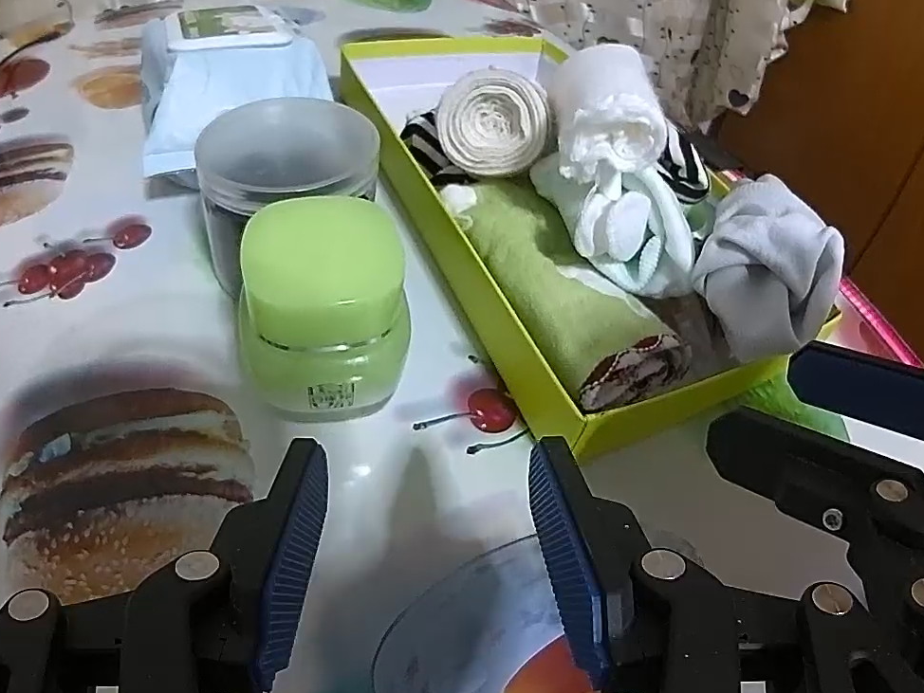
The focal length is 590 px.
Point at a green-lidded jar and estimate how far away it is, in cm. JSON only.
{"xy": [323, 314], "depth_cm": 15.5}
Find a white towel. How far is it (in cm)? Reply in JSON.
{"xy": [491, 113], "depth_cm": 22.2}
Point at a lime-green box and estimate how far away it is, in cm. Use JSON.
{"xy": [423, 66], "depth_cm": 36.2}
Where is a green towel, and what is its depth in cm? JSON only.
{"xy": [607, 348], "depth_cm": 18.0}
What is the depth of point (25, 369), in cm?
19.1
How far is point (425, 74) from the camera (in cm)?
36.6
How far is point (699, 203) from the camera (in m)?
0.230
